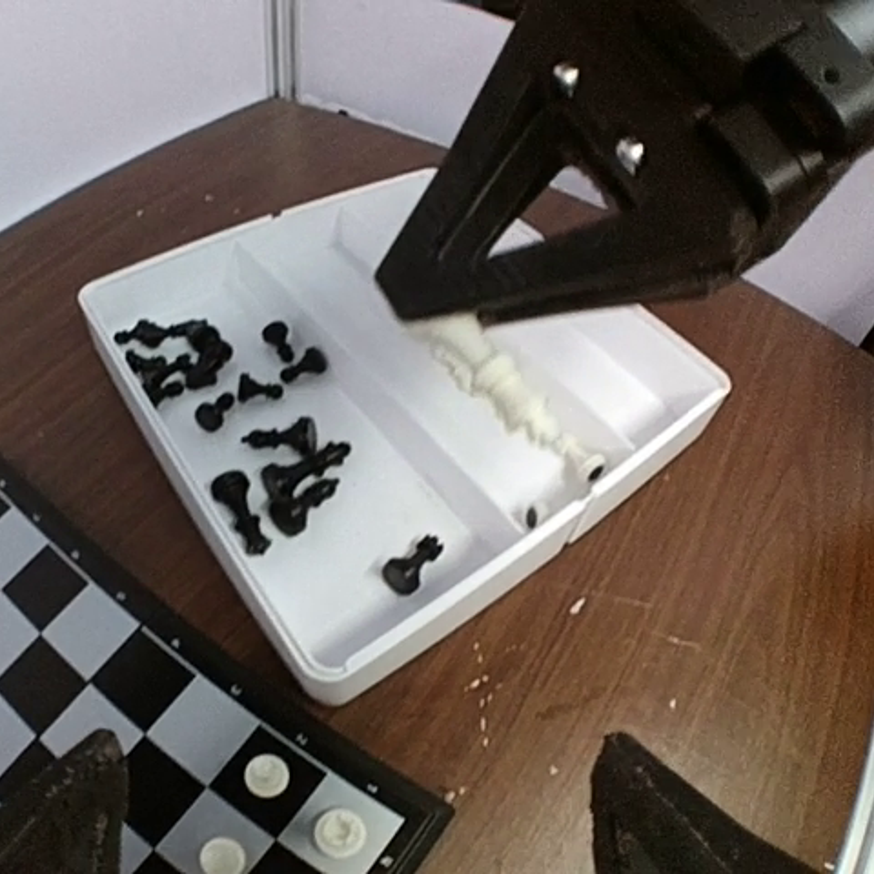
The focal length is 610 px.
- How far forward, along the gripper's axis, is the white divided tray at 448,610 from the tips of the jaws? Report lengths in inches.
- 4.6 inches
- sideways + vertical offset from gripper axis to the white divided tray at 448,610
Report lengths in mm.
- 33 millimetres right, 58 millimetres down
